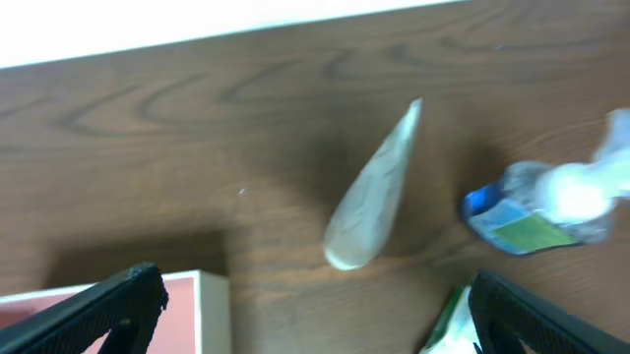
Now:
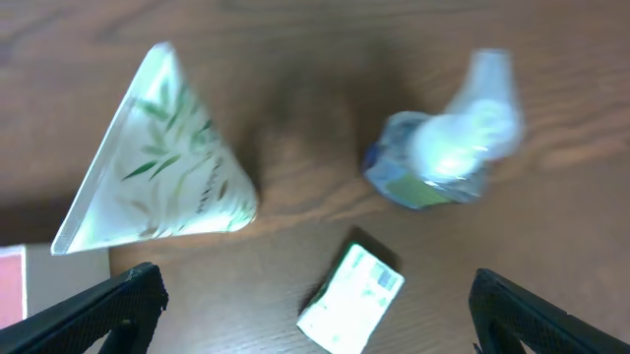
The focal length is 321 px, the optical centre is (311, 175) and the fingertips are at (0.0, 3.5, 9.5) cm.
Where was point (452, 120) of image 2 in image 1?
[593, 165]
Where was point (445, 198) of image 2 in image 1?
[572, 239]
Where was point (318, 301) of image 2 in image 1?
[437, 343]
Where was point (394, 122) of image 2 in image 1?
[515, 170]
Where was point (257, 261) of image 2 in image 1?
[369, 300]
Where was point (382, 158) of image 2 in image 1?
[502, 202]
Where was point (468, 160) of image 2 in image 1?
[604, 202]
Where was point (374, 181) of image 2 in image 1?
[479, 227]
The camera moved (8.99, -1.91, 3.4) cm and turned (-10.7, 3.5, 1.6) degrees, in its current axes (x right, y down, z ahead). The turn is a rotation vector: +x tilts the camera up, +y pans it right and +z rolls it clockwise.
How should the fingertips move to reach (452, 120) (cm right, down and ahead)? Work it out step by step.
Match in image 1: (593, 165)
Lens distortion: small
Corrected for the turn = (593, 165) rotated by (10.7, -3.5, -1.6) degrees = (565, 98)
Shift in x = 565 − 452 = 113 px
Pixels from centre = 565 − 311 = 254 px
Depth = (focal length × move right − pixels from centre × move ahead) / shift = (321 × 8.99 − 254 × 3.4) / 113 = (2885.79 − 863.6) / 113 = 2022.19 / 113 = 17.9 cm
Right of the camera = (x − centre x) × depth / focal length = (452 − 311) × 17.9 / 321 = 7.9 cm
Down from the camera = (y − centre y) × depth / focal length = (120 − 175) × 17.9 / 321 = -3.1 cm
Offset = (right, down, depth) − fingertips = (7.9, -3.1, 17.9) − (0.0, 3.5, 9.5) = (7.9, -6.6, 8.4) cm
Would the fingertips close on that exact spot? no
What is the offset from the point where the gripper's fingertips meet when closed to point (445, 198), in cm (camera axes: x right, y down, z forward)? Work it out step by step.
Match in image 1: (572, 239)
Lens distortion: small
Corrected for the turn = (572, 239) rotated by (10.7, -3.5, -1.6) degrees = (538, 170)
Shift in x = 538 − 445 = 93 px
Pixels from centre = 538 − 311 = 227 px
Depth = (focal length × move right − pixels from centre × move ahead) / shift = (321 × 8.99 − 227 × 3.4) / 93 = (2885.79 − 771.8) / 93 = 2113.99 / 93 = 22.7 cm
Right of the camera = (x − centre x) × depth / focal length = (445 − 311) × 22.7 / 321 = 9.5 cm
Down from the camera = (y − centre y) × depth / focal length = (198 − 175) × 22.7 / 321 = 1.6 cm
Offset = (right, down, depth) − fingertips = (9.5, 1.6, 22.7) − (0.0, 3.5, 9.5) = (9.5, -1.9, 13.2) cm
Would the fingertips close on that exact spot? no
